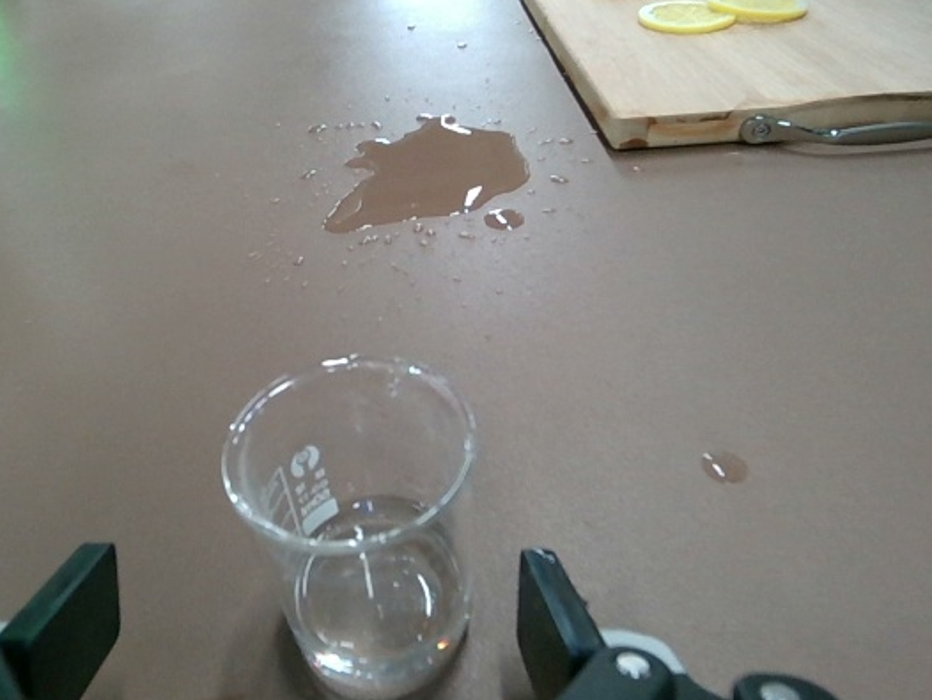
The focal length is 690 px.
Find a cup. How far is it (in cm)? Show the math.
Position in the image: (351, 513)
Edges: (343, 696), (350, 358)
Apparent size = √((350 − 343)² + (696 − 358)²) = 338 px
Actual size ≈ 8.3 cm
Distance = focal length × actual size / apparent size = 690 × 8.3 / 338 = 16.9 cm
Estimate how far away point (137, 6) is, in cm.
72.4
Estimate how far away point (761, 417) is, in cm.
20.1
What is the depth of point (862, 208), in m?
0.281
